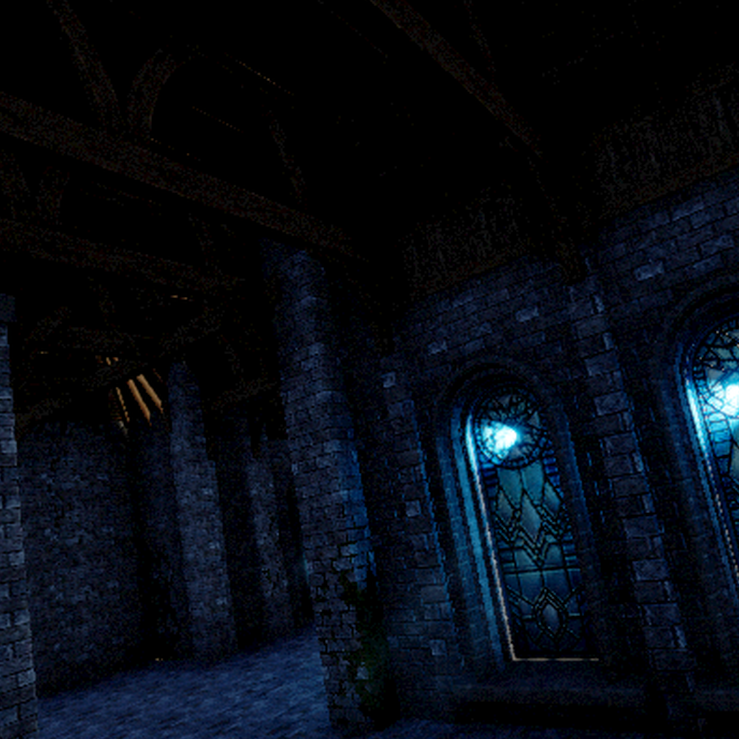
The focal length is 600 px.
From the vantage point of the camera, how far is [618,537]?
6.75m

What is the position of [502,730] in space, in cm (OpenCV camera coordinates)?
(171, 463, 725)

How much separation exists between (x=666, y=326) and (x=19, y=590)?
9.24m

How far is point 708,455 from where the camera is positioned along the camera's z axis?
259 inches

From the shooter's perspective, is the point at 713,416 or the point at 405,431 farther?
the point at 405,431

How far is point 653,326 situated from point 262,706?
915 centimetres

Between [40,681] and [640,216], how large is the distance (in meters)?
17.3

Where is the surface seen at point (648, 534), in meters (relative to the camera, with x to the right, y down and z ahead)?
(3.18, 1.89, 6.48)

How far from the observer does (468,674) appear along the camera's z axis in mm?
7754

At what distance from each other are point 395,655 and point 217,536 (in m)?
9.23

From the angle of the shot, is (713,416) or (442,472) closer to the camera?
(713,416)

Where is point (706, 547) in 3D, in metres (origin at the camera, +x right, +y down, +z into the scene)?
(3.58, 1.90, 6.00)

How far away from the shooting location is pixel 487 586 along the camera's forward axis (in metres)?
7.85

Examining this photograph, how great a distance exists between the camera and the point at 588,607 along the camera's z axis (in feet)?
22.4

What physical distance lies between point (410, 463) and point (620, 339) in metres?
3.39

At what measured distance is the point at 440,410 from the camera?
8184mm

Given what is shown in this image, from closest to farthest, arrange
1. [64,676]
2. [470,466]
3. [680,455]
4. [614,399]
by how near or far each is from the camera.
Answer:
[680,455], [614,399], [470,466], [64,676]

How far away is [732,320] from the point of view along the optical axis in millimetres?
6555

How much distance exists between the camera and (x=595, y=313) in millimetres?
7104

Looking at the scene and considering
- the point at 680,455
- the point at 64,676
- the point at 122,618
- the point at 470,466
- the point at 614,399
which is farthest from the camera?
the point at 122,618

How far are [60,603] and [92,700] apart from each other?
3.46 meters

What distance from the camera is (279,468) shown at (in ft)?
63.7
